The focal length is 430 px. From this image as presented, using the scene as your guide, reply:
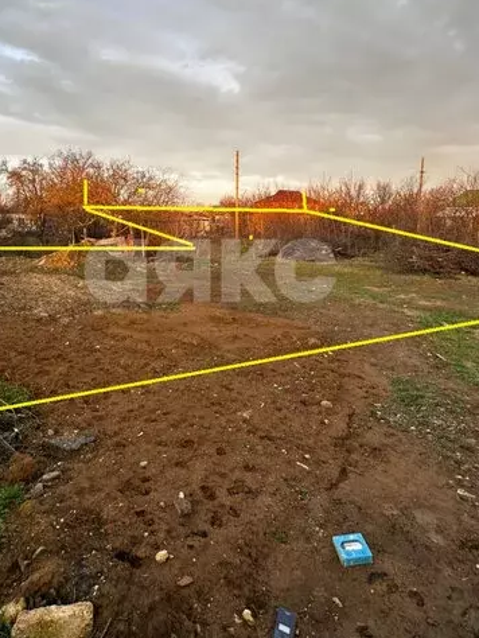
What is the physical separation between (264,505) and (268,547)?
311 millimetres

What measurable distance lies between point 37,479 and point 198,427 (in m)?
1.17

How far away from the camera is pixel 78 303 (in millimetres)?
7331

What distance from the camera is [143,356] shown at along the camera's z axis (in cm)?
489

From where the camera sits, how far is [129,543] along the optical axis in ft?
7.10

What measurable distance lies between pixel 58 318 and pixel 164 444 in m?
4.04

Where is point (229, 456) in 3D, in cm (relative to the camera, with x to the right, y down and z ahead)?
(-8, 89, 298)

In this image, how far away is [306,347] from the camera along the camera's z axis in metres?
5.49

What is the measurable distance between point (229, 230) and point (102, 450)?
16.6 meters

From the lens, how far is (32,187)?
61.5ft

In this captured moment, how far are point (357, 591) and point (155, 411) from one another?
1.98m

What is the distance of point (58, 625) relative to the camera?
1665 millimetres

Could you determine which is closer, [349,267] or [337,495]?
[337,495]

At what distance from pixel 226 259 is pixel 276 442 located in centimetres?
1154

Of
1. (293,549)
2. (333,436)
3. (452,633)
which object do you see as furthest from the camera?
(333,436)

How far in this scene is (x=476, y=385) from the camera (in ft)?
14.8

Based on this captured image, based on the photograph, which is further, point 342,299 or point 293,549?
point 342,299

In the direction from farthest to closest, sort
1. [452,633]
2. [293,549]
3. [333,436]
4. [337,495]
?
[333,436]
[337,495]
[293,549]
[452,633]

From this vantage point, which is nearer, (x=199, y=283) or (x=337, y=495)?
(x=337, y=495)

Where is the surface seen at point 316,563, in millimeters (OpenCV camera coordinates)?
(344, 1106, 2164)

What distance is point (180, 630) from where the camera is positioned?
1758mm

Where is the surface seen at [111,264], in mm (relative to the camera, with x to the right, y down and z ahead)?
(-3589, -1557, 11689)

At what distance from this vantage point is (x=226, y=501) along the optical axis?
8.34 feet
